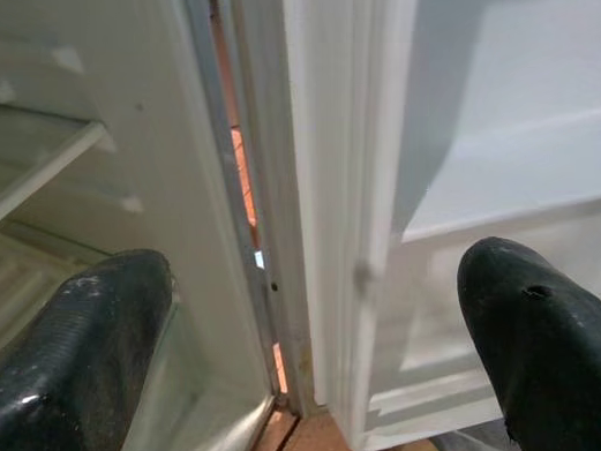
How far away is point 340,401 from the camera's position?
474 mm

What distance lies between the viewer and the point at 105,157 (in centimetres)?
37.5

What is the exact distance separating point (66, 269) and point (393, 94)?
39.6 centimetres

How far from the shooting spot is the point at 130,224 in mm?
435

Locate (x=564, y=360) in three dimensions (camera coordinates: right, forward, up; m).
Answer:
(0.037, 0.066, -0.019)

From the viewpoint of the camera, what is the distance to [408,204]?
12.23 inches

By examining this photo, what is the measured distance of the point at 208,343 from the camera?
22.05 inches

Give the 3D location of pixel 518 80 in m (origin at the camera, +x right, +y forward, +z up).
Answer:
(0.139, 0.308, 0.092)

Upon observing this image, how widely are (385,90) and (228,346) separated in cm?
41.5

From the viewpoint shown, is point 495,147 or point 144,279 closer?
point 144,279

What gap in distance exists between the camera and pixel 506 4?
0.888 feet

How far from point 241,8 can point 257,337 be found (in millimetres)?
360

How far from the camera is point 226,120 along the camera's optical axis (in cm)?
31.3

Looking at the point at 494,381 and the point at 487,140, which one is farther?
the point at 487,140

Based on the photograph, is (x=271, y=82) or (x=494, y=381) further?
(x=271, y=82)

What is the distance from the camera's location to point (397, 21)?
18.1 centimetres

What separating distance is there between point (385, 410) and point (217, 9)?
0.389 meters

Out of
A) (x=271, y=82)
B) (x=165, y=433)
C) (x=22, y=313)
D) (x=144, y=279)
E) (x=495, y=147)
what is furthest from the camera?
(x=165, y=433)

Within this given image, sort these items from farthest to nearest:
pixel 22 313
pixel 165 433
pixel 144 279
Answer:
pixel 165 433, pixel 22 313, pixel 144 279

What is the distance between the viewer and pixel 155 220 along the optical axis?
416mm

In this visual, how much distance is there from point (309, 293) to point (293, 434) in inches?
13.04

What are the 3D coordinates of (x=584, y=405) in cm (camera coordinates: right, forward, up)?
(3.8, 6.3, -2.4)

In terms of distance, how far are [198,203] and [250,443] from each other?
0.369m
